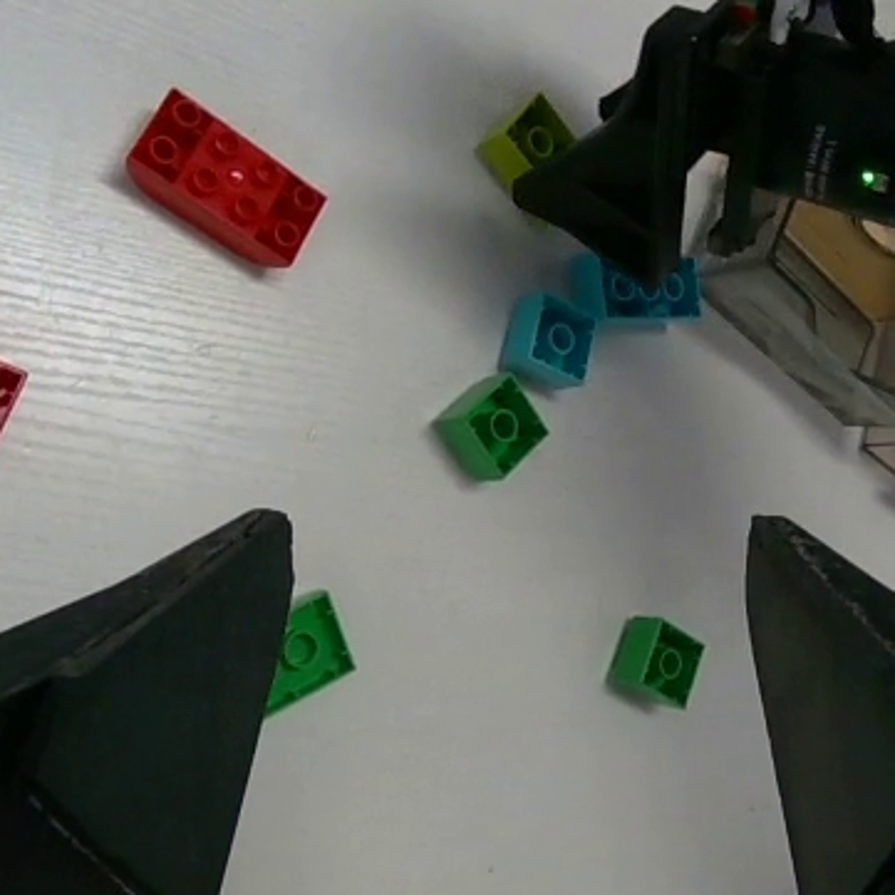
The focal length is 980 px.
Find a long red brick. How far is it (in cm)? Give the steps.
Location: (226, 177)
Edges: (145, 130), (303, 241)
Size in pixels = sqrt((303 - 145)^2 + (241 - 130)^2) = 193 px
True size: about 6.2 cm
Depth = focal length * true size / size in pixels = 980 * 6.2 / 193 = 31.5 cm
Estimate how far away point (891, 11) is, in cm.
63.5
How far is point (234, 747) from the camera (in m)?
0.12
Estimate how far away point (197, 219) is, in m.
0.34
